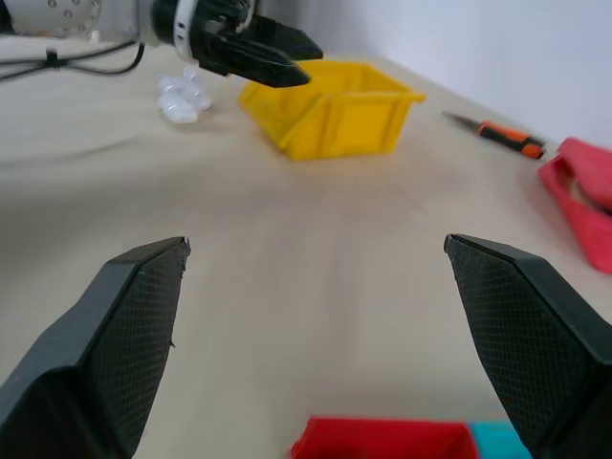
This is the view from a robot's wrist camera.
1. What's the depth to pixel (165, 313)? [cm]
~8.4 centimeters.
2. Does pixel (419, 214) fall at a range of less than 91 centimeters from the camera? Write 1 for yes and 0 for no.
1
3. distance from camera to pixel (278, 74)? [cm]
~29.7 centimeters.
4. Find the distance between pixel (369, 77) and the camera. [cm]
~49.9 centimeters.
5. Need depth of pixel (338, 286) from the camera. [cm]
~26.6 centimeters.
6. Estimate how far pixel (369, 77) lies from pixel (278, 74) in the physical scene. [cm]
~24.2 centimeters.
